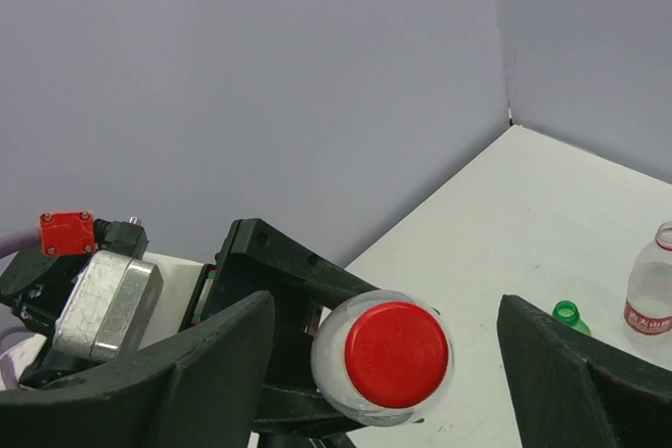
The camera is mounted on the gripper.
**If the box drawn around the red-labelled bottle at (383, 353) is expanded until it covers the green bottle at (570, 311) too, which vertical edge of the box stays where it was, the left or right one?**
Left.

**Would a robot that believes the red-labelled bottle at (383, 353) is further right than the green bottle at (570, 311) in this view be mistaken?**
Yes.

